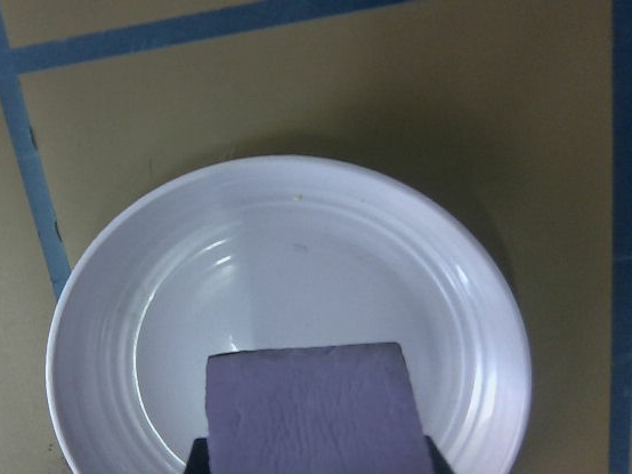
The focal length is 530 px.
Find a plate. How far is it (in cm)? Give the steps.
Position in the image: (265, 251)
Edges: (47, 351), (518, 312)
Span in pixels = √((518 − 47)² + (351 − 312)²) = 473 px
Physical span ≈ 18.8 cm
Depth = focal length × physical span ÷ span in pixels = 530 × 18.8 ÷ 473 = 21.1 cm
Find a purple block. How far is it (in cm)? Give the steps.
Position in the image: (308, 422)
Edges: (209, 428), (417, 415)
Span in pixels = √((417 − 209)² + (428 − 415)²) = 208 px
Physical span ≈ 5.2 cm
Depth = focal length × physical span ÷ span in pixels = 530 × 5.2 ÷ 208 = 13.2 cm
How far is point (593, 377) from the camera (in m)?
0.237
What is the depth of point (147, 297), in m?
0.228
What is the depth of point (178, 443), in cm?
25.2
